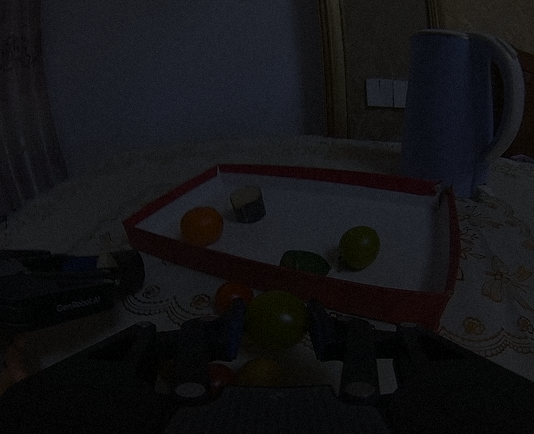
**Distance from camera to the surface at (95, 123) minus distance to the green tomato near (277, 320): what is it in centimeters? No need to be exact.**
The surface at (95, 123) is 95 centimeters farther back.

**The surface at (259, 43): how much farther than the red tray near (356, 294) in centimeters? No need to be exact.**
That's about 69 centimeters.

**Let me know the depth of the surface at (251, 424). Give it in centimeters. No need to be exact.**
Roughly 4 centimeters.

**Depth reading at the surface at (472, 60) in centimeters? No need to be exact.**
Depth: 26 centimeters.

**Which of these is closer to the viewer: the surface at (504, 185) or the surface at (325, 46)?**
The surface at (504, 185) is closer.

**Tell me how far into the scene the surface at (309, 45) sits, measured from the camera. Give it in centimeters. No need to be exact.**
I'd say 85 centimeters.

